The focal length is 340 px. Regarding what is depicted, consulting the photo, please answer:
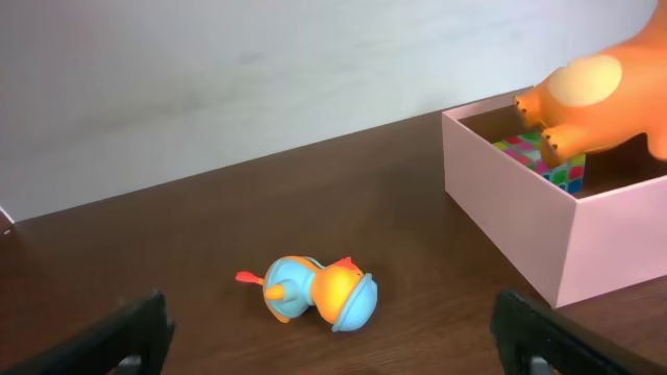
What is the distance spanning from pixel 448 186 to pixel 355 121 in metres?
0.266

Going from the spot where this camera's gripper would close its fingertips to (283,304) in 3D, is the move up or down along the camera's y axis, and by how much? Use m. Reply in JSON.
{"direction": "down", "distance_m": 0.063}

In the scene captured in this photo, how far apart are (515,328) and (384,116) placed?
569mm

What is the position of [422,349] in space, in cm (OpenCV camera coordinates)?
(6.7, 12.3, 25.7)

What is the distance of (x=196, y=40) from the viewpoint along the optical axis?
51.9 cm

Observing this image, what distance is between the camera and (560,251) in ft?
0.744

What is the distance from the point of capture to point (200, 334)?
0.312 metres

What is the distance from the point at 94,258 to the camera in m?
0.459

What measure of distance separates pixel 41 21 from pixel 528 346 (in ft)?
2.205

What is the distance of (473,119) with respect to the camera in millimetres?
363

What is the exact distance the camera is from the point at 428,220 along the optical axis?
38.0 centimetres

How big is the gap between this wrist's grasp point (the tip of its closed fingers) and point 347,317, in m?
0.178

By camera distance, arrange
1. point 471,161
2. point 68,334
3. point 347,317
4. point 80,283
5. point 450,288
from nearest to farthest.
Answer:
1. point 347,317
2. point 450,288
3. point 471,161
4. point 68,334
5. point 80,283

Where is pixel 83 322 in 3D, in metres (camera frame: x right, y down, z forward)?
(-0.269, 0.144, 0.358)

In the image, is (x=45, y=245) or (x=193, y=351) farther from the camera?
(x=45, y=245)

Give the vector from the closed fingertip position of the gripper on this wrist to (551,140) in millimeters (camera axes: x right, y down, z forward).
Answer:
(148, -67, 133)

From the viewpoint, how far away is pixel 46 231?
0.556 metres

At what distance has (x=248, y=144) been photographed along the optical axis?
613 millimetres

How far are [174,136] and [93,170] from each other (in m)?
0.160

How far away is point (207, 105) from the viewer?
1.868 feet

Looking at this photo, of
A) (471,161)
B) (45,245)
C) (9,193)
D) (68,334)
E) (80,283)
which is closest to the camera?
(471,161)

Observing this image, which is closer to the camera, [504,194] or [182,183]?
[504,194]

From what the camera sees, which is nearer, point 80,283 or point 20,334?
point 20,334

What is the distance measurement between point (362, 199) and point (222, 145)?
11.96 inches

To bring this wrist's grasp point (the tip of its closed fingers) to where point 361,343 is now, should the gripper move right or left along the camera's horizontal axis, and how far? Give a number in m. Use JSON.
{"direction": "right", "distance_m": 0.022}

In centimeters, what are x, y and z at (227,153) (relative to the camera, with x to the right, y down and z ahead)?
(-19.6, -6.4, 61.6)

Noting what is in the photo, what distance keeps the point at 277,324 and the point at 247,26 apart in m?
0.439
